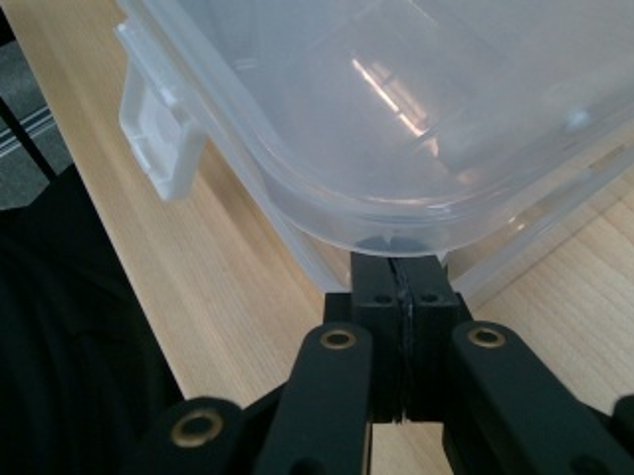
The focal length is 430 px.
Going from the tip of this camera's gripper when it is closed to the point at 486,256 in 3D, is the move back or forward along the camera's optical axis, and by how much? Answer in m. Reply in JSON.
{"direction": "forward", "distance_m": 0.109}

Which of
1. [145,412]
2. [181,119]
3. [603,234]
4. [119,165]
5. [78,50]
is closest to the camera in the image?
[181,119]

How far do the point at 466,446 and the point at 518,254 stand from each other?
0.168 meters

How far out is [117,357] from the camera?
29.0 cm

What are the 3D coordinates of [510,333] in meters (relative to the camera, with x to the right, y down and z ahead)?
(0.032, 0.016, 0.069)

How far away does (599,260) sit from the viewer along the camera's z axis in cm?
20.5

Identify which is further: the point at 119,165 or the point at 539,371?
the point at 119,165

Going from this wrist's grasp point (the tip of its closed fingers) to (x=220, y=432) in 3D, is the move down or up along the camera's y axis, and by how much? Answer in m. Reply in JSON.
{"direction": "down", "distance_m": 0.018}

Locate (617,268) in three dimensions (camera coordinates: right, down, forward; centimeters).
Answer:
(14.9, 1.5, 20.1)

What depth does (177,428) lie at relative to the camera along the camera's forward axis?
5.6cm

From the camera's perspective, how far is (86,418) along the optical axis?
0.848 ft

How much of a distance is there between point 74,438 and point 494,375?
26.5 centimetres

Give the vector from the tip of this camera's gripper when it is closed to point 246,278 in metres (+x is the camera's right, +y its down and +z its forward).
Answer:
(-0.057, 0.016, 0.137)

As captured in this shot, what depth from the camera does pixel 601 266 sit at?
0.203 meters

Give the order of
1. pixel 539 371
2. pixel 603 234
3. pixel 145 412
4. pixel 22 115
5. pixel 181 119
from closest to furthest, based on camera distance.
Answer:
pixel 539 371
pixel 181 119
pixel 603 234
pixel 145 412
pixel 22 115

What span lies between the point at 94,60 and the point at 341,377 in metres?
0.386

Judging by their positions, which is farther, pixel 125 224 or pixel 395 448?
pixel 125 224

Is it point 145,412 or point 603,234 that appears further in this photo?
point 145,412

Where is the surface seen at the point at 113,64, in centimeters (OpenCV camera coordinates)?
(-15.9, -13.7, 35.1)

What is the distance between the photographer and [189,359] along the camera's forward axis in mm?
237

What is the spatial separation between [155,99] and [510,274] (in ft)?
0.661

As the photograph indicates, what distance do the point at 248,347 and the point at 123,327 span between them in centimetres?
12.8

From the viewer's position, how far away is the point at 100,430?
10.27 inches

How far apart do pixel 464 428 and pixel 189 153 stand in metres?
0.168

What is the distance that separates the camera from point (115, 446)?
26.1 centimetres

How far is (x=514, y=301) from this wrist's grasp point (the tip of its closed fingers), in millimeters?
128

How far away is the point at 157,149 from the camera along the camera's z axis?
23.0 cm
